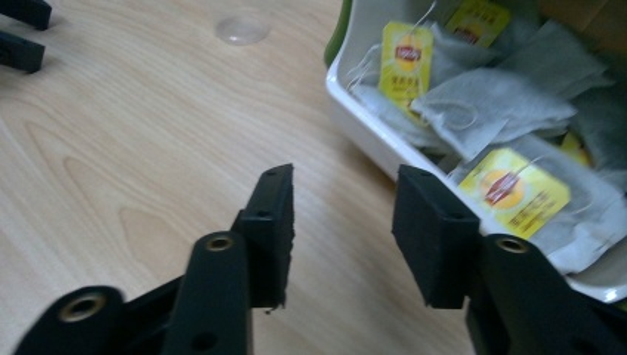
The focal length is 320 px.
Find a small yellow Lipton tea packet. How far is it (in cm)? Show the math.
Location: (408, 39)
Opposite edges: (382, 71), (428, 75)
Size in the image = √((428 − 382)² + (75 − 71)²) = 46 px
True size ≈ 2.1 cm
Distance = focal length × true size / size in the image = 320 × 2.1 / 46 = 14.6 cm
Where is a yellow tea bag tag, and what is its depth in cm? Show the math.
Location: (510, 187)
Opposite edges: (482, 160), (549, 219)
Size in the image = √((549 − 482)² + (219 − 160)²) = 89 px
True size ≈ 3.2 cm
Distance = focal length × true size / size in the image = 320 × 3.2 / 89 = 11.5 cm
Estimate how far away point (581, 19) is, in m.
0.143
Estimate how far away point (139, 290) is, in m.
0.154
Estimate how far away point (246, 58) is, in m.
0.260
